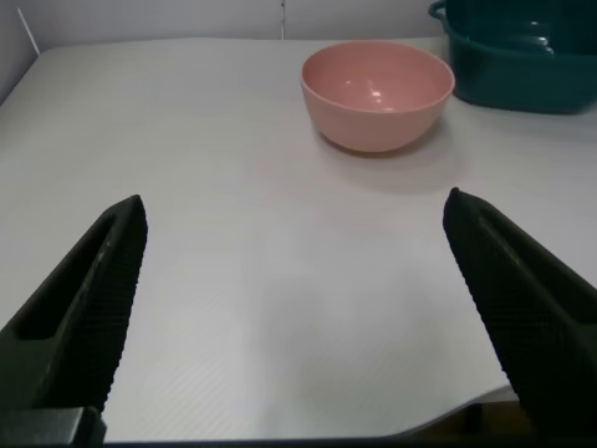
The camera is 25.2 cm above the table.
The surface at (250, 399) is 0.0 cm above the table.
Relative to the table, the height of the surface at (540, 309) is 18.2 cm.
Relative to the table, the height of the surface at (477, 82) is 3.3 cm.
